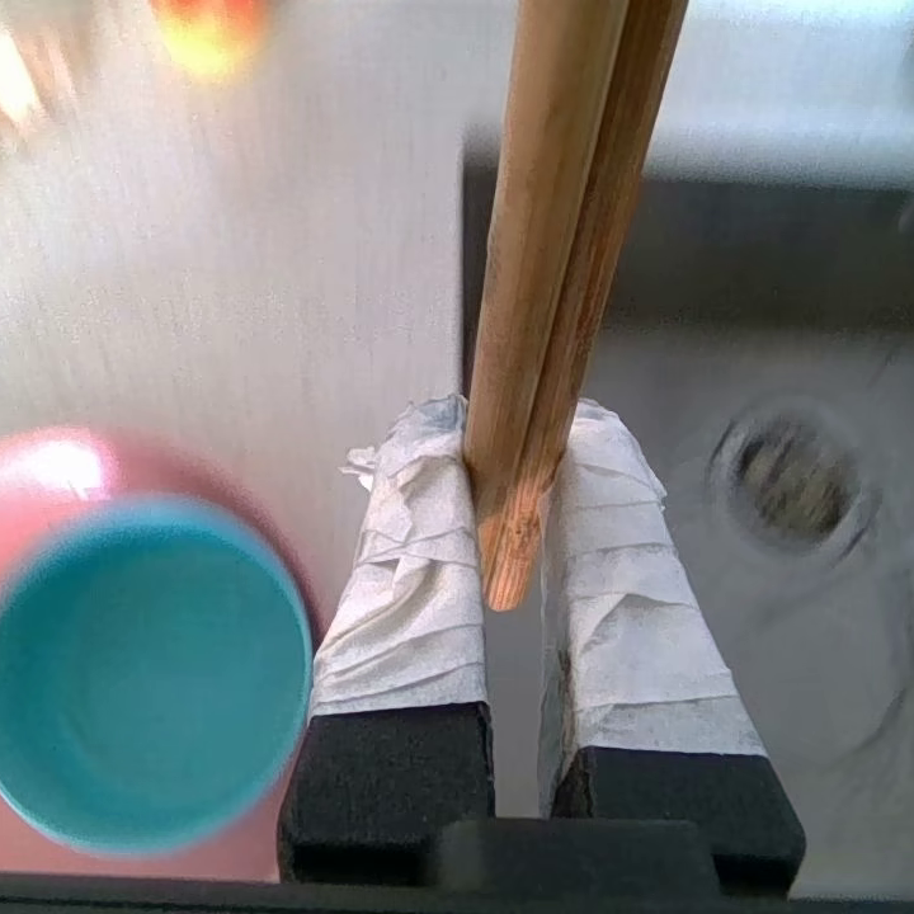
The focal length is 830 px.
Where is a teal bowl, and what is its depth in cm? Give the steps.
Position in the image: (141, 677)
Edges: (140, 499), (140, 852)
Span in pixels = 852 - 499 = 353 px
Real span: about 12.3 cm
Distance = focal length * real span / span in pixels = 830 * 12.3 / 353 = 28.9 cm
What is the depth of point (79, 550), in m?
0.305
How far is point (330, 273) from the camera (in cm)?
36.1
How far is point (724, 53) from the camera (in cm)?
42.0
